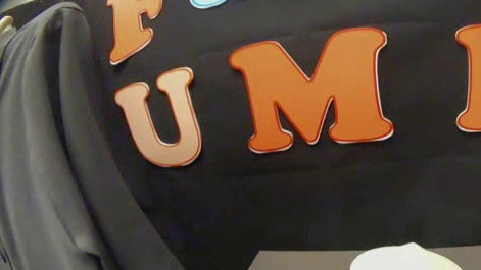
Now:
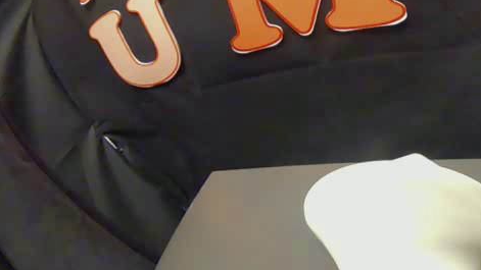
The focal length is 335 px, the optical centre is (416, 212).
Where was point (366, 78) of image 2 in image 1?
[358, 182]
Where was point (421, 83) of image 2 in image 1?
[402, 187]
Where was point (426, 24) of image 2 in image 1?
[408, 138]
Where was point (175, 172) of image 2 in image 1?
[178, 248]
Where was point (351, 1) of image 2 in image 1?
[350, 117]
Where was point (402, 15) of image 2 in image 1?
[390, 132]
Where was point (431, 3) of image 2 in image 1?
[413, 118]
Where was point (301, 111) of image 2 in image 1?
[303, 206]
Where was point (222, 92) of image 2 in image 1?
[235, 182]
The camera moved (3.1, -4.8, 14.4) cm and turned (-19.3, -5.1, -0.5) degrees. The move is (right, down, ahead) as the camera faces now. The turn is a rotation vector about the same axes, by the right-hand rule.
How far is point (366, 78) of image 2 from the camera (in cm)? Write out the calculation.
Same point in image 1: (358, 182)
Lens distortion: too large to triangulate
Depth by eye ≈ 62.9 cm
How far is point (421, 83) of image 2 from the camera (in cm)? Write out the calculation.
Same point in image 1: (402, 187)
Lens distortion: too large to triangulate
Depth by eye ≈ 64.4 cm
